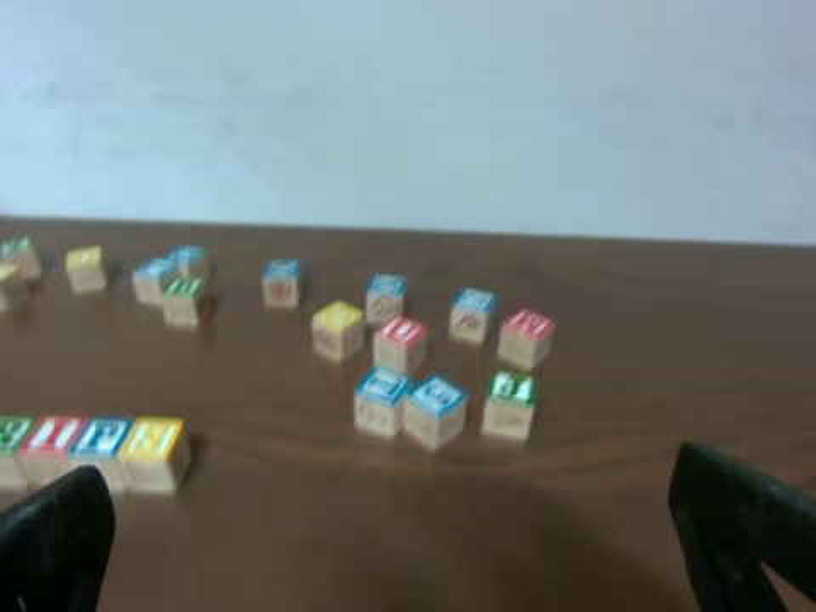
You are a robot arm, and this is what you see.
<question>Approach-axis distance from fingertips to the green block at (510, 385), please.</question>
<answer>roughly 0.240 m</answer>
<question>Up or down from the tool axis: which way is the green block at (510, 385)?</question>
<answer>down</answer>
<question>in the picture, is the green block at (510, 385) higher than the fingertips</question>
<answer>yes</answer>
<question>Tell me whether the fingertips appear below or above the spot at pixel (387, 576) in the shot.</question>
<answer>above</answer>
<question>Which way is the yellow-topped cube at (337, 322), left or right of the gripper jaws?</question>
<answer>left</answer>
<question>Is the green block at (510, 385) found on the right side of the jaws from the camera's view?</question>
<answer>yes</answer>
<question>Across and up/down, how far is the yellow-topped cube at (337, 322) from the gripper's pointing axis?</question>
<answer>0.032 m to the left, then 0.119 m down</answer>
